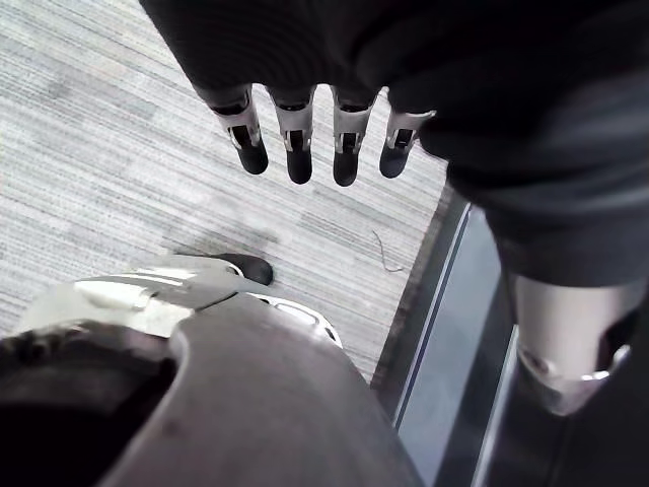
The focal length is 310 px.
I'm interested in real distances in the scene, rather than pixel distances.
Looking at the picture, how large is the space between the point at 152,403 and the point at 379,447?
69mm

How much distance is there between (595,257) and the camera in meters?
0.06

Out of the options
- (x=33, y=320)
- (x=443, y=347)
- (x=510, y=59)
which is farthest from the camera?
(x=443, y=347)

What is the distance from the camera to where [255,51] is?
0.08 meters

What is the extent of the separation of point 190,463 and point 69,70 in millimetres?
722

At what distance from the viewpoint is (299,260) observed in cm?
60.8

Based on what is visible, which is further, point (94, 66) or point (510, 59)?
point (94, 66)

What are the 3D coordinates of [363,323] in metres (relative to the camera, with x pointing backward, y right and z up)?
(-0.632, 0.061, -0.145)

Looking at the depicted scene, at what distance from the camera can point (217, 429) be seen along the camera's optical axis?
7.1cm

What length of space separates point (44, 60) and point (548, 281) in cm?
77.8

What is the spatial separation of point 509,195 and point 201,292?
15.1 cm

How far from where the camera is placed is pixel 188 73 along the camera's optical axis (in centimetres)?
9.6

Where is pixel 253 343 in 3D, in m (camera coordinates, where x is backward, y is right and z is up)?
(-0.111, -0.029, -0.033)

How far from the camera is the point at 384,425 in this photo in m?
0.12

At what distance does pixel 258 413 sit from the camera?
0.263 ft

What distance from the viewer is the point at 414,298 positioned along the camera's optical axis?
0.66m

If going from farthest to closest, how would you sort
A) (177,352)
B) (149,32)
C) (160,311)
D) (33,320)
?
(149,32)
(33,320)
(160,311)
(177,352)

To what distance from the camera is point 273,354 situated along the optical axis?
10.9 cm

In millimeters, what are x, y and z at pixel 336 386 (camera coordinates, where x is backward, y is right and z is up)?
(-110, 1, -48)

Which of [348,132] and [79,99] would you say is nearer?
[348,132]

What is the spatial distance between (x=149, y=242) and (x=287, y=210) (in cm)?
25.2

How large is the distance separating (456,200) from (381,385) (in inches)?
16.24

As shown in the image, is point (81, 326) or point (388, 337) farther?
point (388, 337)
